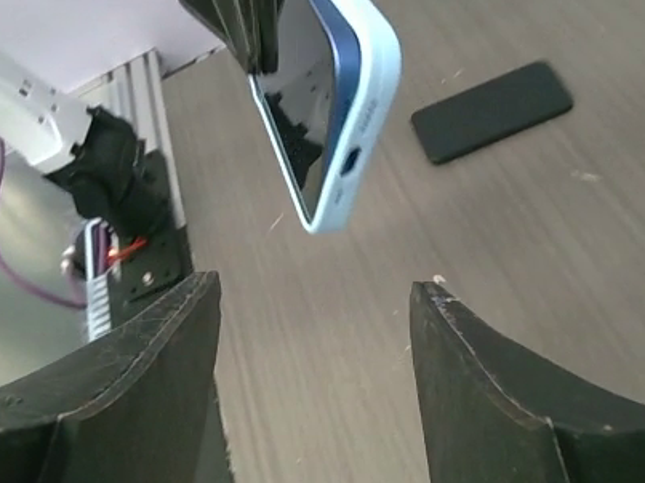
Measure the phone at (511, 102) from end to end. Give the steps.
True size ≈ 14.5 cm
Edge pixels: (420, 141), (562, 81)
Size in the image = √((562 - 420)² + (141 - 81)²) = 154 px
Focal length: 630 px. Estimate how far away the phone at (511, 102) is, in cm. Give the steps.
Depth = focal length × true size / size in the image = 630 × 14.5 / 154 = 59.3 cm
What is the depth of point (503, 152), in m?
0.58
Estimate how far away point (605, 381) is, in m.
0.45
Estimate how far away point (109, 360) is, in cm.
9.2
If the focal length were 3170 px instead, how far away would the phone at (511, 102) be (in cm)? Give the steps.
Depth = focal length × true size / size in the image = 3170 × 14.5 / 154 = 298.5 cm
